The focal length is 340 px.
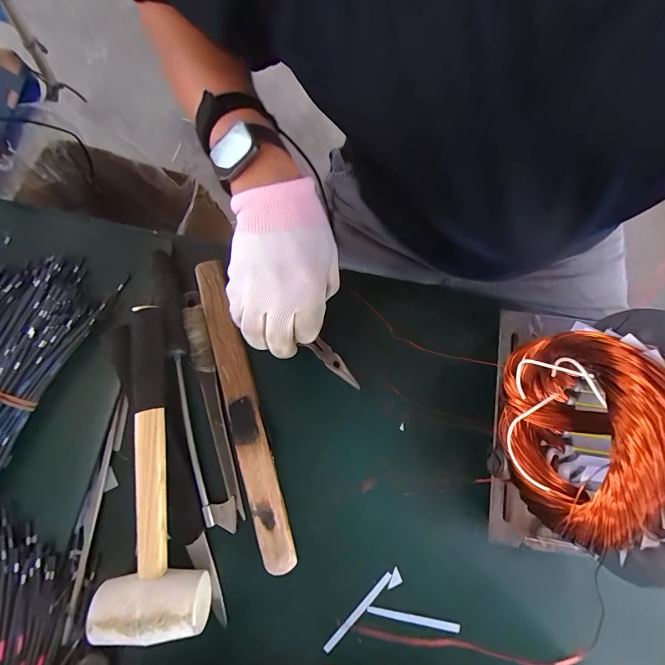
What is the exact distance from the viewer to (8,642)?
0.268 m

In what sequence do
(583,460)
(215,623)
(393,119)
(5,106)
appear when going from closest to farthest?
(583,460) < (215,623) < (393,119) < (5,106)

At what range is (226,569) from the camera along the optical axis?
11.54 inches

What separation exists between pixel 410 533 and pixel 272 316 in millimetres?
231

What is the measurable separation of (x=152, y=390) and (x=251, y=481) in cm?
11.5

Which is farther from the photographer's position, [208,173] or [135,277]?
[208,173]

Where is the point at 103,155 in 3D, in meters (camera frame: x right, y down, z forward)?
(-0.523, -0.404, 0.786)

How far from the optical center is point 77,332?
12.39 inches

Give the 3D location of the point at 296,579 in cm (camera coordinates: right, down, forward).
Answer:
(-3.1, 21.3, 29.7)

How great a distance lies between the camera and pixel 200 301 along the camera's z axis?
0.329m

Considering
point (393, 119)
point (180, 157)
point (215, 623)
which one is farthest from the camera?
point (180, 157)

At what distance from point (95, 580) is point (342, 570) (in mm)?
213

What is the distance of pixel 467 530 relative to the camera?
1.033ft

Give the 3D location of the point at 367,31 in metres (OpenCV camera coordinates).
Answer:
(0.037, -0.318, 0.364)

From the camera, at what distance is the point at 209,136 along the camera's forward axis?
29.5 cm

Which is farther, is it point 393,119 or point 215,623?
point 393,119

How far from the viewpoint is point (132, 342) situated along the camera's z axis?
29.6cm

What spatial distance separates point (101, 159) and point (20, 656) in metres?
0.875

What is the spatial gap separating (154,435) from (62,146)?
0.834 meters

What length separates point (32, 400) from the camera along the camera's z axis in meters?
0.303

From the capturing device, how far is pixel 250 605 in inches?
11.53
